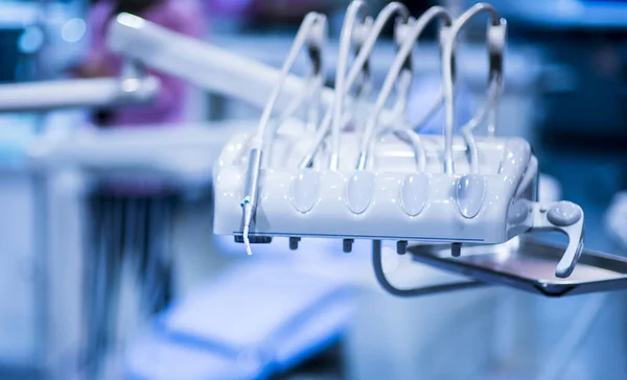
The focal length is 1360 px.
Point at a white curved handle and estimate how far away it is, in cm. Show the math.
Pixel: (565, 226)
Edge pixels: (553, 203), (574, 269)
Apparent span = sqrt((574 - 553)^2 + (269 - 203)^2) = 69 px
Physical span: about 11.0 cm
Distance = focal length * physical span / apparent span = 1360 * 11.0 / 69 = 216.8 cm
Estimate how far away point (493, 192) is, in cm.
204.7
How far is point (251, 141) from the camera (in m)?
2.23
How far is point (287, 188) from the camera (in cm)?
210.1
